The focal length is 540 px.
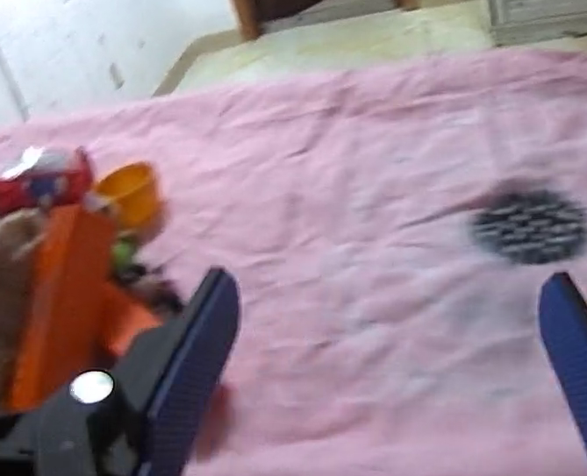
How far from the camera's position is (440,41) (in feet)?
6.759

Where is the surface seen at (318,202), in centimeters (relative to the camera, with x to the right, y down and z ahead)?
(1.3, -1.8, 27.3)

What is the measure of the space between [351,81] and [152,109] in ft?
0.545

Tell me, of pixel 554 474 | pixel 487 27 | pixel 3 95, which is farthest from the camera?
pixel 487 27

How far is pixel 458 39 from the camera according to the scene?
203.1 cm

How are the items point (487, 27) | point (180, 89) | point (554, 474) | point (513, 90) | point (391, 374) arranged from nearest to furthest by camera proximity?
point (554, 474), point (391, 374), point (513, 90), point (487, 27), point (180, 89)

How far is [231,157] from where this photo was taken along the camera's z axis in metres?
0.331

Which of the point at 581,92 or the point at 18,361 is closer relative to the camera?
the point at 18,361

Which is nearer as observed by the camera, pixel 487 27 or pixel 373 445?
pixel 373 445

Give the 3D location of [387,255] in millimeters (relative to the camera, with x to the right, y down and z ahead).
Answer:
(40, 8, 232)

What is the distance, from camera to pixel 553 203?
0.726 ft

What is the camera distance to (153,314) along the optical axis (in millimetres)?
224

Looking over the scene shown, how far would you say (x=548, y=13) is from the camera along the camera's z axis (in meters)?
1.775

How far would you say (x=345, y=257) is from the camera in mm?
240

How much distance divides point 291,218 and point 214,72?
2341mm

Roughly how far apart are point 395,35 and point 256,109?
2.087 meters

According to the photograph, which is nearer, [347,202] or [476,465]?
[476,465]

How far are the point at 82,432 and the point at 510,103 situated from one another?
11.04 inches

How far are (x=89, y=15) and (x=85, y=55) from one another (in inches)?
6.65

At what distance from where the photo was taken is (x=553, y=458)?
0.142m

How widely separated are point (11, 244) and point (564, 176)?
253mm

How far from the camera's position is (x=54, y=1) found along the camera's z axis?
5.326 ft

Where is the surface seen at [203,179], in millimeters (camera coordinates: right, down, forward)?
(-55, -34, 322)
